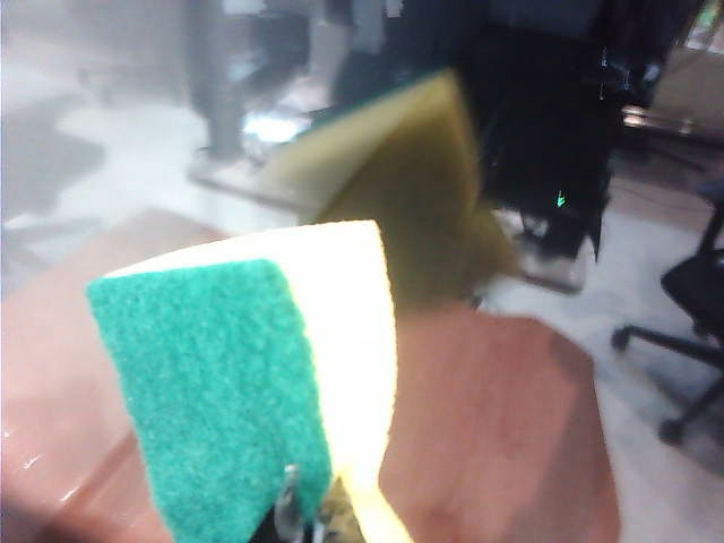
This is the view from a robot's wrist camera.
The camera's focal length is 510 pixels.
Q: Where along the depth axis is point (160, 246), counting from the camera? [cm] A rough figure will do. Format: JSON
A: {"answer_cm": 77}
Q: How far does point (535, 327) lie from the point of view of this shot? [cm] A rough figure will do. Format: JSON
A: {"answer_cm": 74}
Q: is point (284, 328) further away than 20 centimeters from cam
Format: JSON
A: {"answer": false}
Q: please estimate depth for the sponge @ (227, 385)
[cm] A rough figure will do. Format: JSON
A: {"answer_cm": 10}
